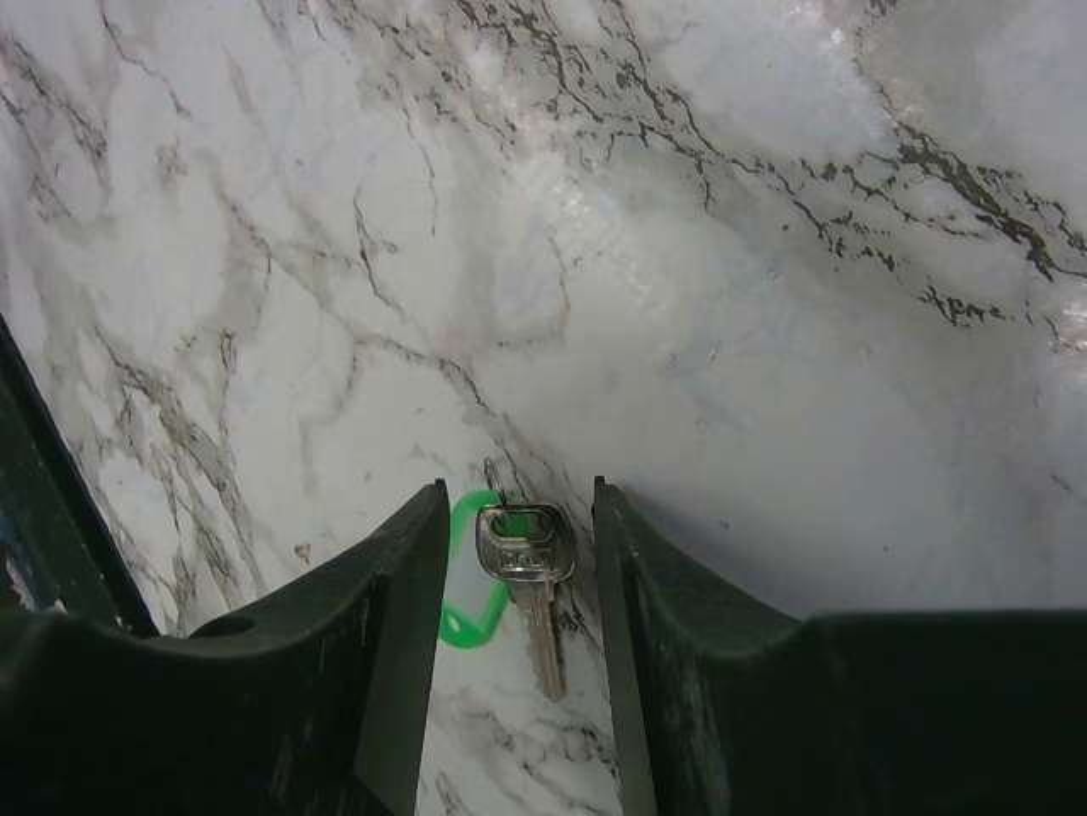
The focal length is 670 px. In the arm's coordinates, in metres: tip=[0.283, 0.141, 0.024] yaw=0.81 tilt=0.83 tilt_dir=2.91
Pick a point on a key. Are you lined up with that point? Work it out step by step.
Key: pixel (522, 539)
Spot straight below the gripper: (548, 485)
Offset right in the picture ≈ -0.005 m
Offset up in the picture ≈ -0.013 m
Picture right, in the arm's axes = (cos(yaw), sin(yaw)) = (cos(0.81), sin(0.81)) = (0.689, 0.724)
Picture up, in the arm's axes = (-sin(yaw), cos(yaw)) = (-0.724, 0.689)
Move = offset right × picture right + offset up × picture up = -0.005 × (0.689, 0.724) + (-0.013) × (-0.724, 0.689) = (0.006, -0.013) m
Goal = tip + move = (0.283, 0.141) + (0.006, -0.013) = (0.289, 0.128) m
Distance to move = √(0.006² + (-0.013)²) = 0.014 m
Lined up (within 0.02 m)? 0.014 < 0.02, so yes
